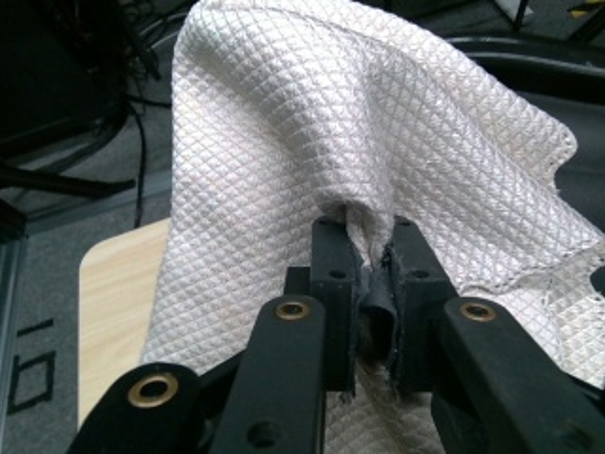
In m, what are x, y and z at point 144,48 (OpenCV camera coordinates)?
(-0.496, -0.564, 1.315)

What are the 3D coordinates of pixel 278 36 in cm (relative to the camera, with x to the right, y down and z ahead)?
(-0.6, -5.0, 10.9)

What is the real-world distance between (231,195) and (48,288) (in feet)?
3.99

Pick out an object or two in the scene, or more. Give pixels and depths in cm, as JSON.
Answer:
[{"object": "white cloth", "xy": [350, 142], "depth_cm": 10.1}]

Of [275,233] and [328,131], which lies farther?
[275,233]

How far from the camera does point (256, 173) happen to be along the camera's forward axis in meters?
0.14

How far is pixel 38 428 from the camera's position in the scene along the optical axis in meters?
0.95

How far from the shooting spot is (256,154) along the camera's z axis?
0.14m

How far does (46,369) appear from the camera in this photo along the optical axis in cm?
102.2

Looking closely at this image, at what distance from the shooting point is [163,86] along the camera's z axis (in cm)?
148.3

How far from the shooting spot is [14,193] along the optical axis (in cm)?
132.7

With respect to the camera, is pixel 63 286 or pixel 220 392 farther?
pixel 63 286

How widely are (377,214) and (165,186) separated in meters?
1.23

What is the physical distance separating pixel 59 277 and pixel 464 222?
1256mm

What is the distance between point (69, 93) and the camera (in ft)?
4.18

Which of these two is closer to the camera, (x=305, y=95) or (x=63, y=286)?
(x=305, y=95)

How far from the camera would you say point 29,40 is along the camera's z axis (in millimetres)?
1115

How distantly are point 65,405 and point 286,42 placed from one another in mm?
1115
